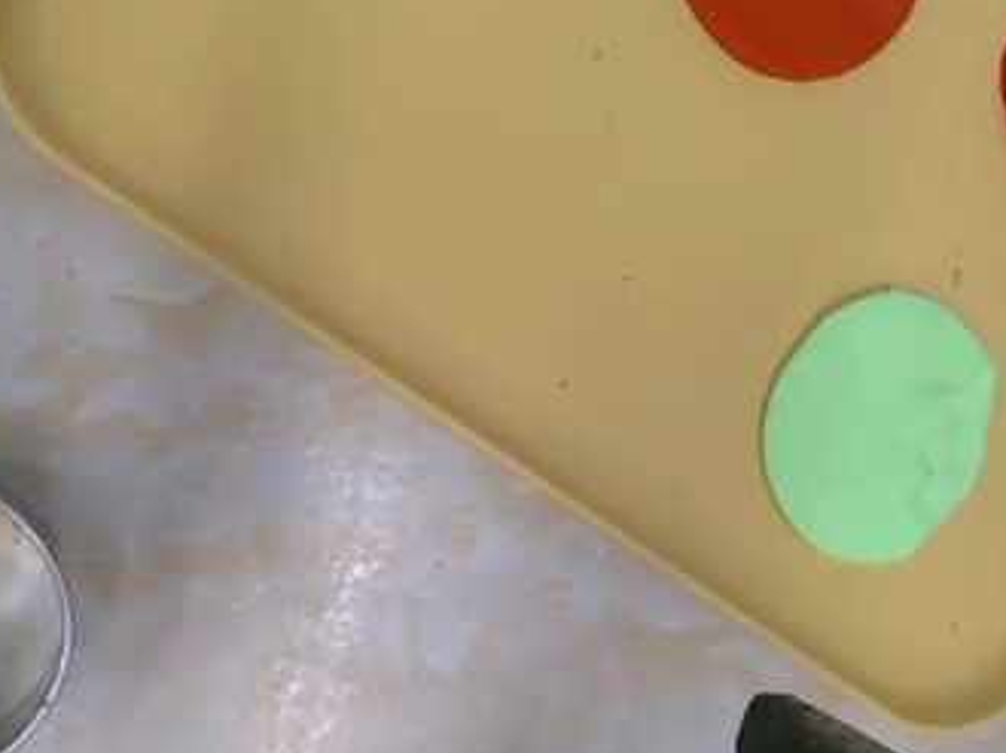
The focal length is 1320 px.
If this photo were cropped to just its right half, would most of the pale green disc survive the crop?
yes

From the viewpoint of someone looking back toward the camera, is the pale green disc on their right or left?
left

